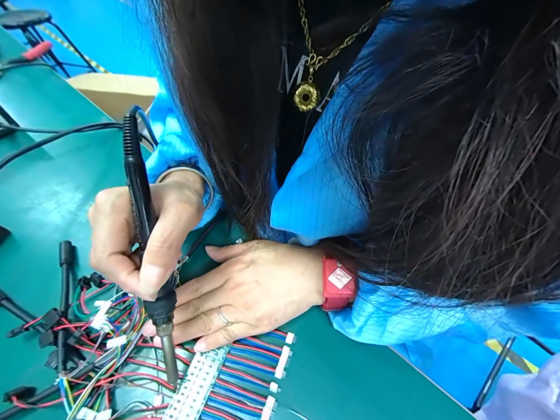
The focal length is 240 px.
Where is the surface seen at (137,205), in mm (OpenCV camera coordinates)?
(-98, -3, 166)

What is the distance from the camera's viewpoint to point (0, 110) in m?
0.385

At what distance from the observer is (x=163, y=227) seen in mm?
165

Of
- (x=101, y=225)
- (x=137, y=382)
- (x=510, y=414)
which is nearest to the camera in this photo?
(x=101, y=225)

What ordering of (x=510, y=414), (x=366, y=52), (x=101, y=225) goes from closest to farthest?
(x=366, y=52) → (x=101, y=225) → (x=510, y=414)

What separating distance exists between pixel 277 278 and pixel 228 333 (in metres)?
0.064

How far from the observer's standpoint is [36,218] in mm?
304

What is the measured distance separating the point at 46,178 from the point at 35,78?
0.383m

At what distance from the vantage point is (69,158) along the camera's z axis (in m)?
0.377

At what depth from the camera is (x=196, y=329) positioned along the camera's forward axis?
0.688 feet

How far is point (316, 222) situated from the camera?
182 millimetres

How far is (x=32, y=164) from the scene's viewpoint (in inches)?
14.22

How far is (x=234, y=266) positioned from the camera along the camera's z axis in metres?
0.230

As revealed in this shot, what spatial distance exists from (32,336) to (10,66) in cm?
64.7

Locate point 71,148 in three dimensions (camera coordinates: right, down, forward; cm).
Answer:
(-34.0, -9.9, 38.9)

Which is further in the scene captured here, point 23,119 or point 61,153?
point 23,119

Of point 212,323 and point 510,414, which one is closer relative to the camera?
point 212,323

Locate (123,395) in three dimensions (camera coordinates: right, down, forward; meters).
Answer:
(-0.130, 0.154, 0.197)

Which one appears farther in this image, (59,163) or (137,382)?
(59,163)

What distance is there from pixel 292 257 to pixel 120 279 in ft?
0.458

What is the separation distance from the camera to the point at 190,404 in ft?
0.622

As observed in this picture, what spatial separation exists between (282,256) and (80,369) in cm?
19.2

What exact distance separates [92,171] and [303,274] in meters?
0.360
